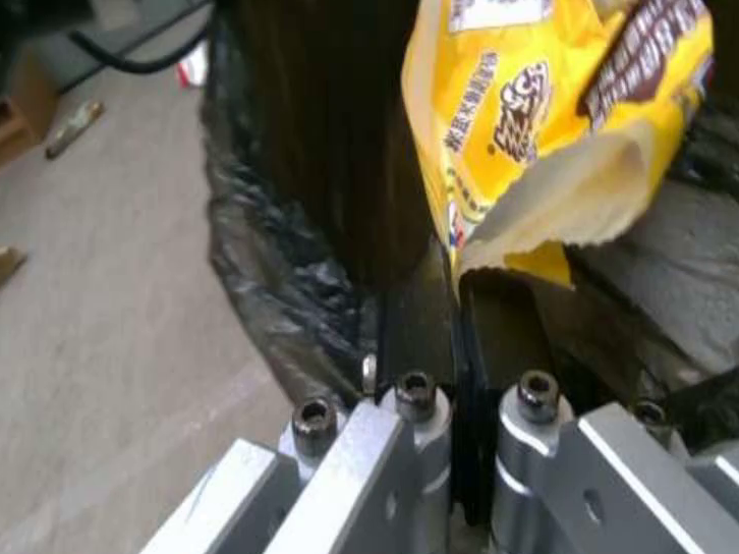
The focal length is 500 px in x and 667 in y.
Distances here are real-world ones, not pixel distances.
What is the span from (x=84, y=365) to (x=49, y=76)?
132.5 centimetres

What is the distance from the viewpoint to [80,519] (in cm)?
66.0

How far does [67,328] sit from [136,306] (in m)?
0.153

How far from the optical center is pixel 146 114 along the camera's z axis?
143.9 cm

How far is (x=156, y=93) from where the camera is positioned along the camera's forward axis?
4.973 ft

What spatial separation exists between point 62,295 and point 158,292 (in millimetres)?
266

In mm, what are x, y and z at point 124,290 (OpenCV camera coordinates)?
(-446, 19, 938)

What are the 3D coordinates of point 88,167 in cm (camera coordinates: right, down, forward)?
(-74.9, -21.9, 137.0)

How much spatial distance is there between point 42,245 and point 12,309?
0.164 meters

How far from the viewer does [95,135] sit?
4.912 ft

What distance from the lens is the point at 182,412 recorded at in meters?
0.701

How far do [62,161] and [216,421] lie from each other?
1.125m

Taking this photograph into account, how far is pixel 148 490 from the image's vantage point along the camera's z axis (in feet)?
2.117

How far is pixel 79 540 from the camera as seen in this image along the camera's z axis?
2.101 ft

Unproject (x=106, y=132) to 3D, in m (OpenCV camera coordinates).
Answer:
(-0.756, -0.312, 1.475)

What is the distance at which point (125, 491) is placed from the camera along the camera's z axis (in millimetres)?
658

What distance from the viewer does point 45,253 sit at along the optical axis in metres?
1.162

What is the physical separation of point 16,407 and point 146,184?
45.4 cm
